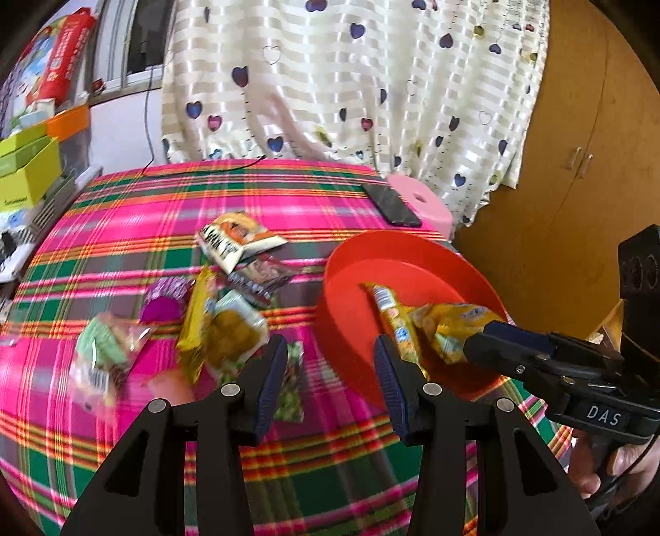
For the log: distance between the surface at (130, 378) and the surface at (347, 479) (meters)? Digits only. 0.203
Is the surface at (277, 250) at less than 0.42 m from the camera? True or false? True.
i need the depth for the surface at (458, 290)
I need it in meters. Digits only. 0.318
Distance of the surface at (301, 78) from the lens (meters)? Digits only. 0.499
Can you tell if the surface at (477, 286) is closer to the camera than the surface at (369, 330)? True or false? False.
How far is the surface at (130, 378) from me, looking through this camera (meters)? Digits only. 0.163
